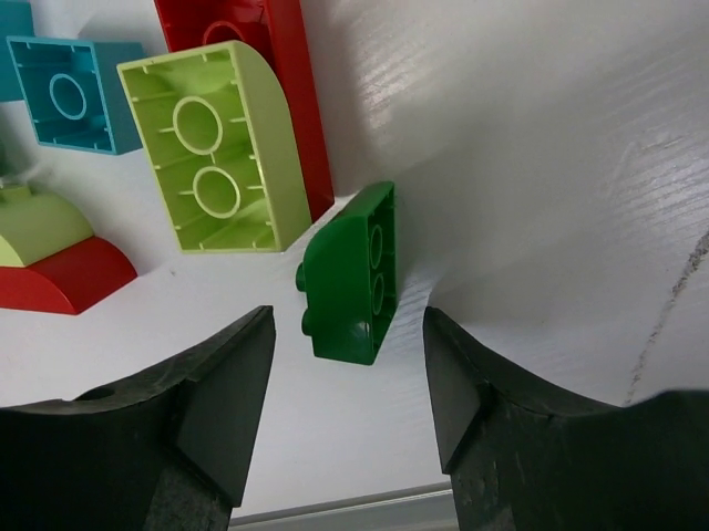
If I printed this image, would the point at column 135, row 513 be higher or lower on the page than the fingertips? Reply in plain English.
The point at column 135, row 513 is lower in the image.
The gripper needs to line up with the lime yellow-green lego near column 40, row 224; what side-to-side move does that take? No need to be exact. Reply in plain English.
Maybe 117 millimetres left.
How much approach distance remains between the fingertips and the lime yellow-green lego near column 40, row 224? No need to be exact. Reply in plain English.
About 34 millimetres, forward only.
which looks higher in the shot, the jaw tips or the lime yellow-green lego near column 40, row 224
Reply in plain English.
The lime yellow-green lego near column 40, row 224 is higher in the shot.
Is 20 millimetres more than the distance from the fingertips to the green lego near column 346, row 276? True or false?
false
